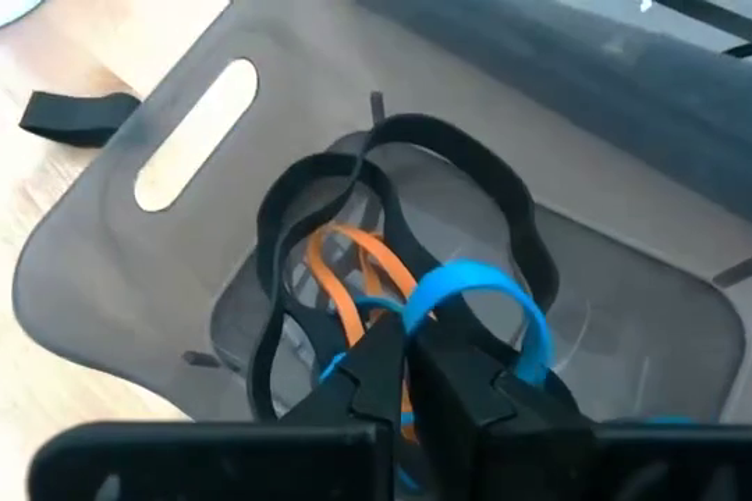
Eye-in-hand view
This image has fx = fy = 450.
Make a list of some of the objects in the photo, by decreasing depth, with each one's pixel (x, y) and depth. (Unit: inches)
1. black elastic band: [74, 121], 8.2 in
2. black elastic band: [275, 241], 6.9 in
3. orange rubber band: [371, 245], 6.2 in

